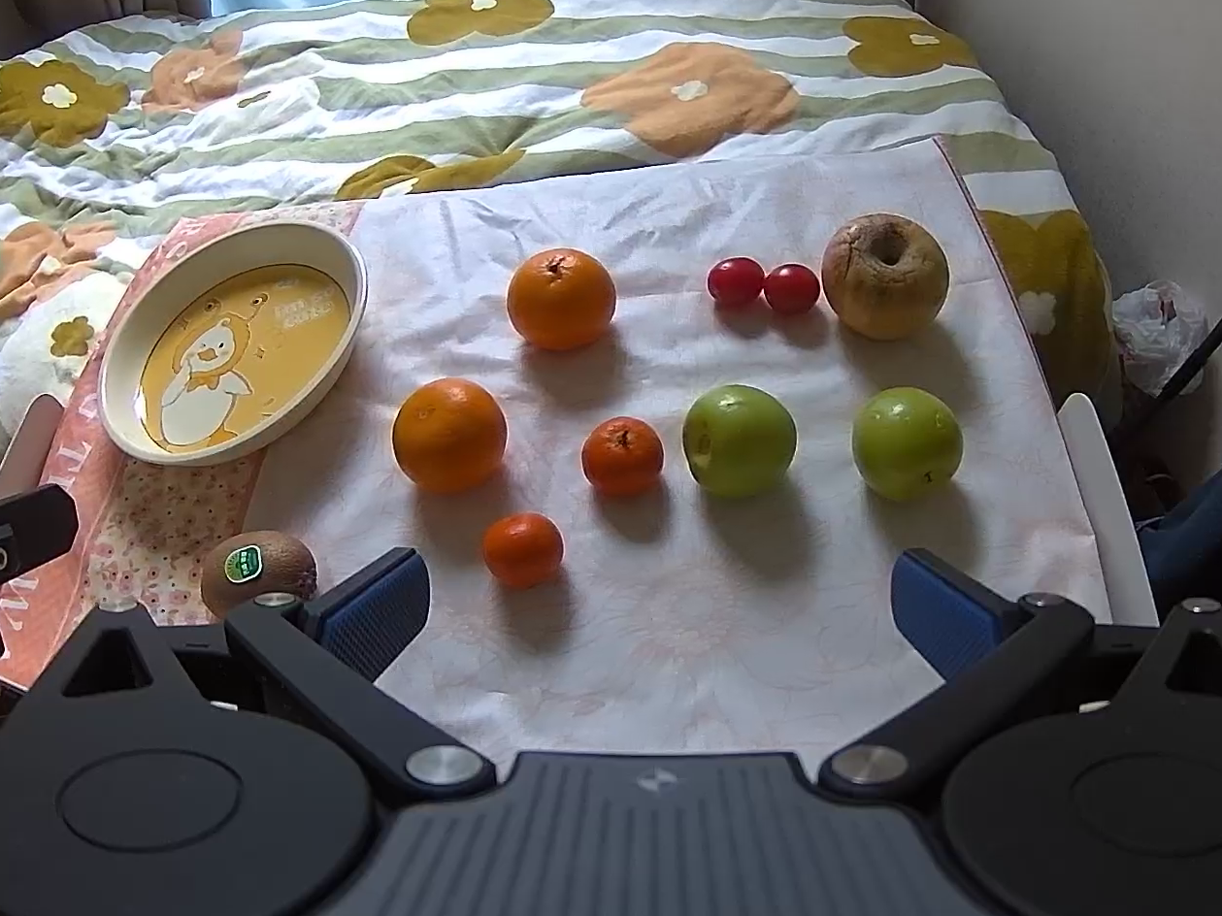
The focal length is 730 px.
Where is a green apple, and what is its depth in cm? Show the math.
Pixel: (740, 433)
Endpoints: (682, 440), (796, 440)
Apparent span = 796 - 682 = 114 px
True span ≈ 5.3 cm
Depth = focal length · true span / apparent span = 730 · 5.3 / 114 = 33.9 cm
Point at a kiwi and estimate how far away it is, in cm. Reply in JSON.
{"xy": [248, 565], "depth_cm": 29.1}
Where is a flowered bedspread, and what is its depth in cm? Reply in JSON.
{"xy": [49, 170], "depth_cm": 86.7}
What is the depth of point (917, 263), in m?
0.369
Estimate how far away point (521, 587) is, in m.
0.312
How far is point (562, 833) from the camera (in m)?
0.049
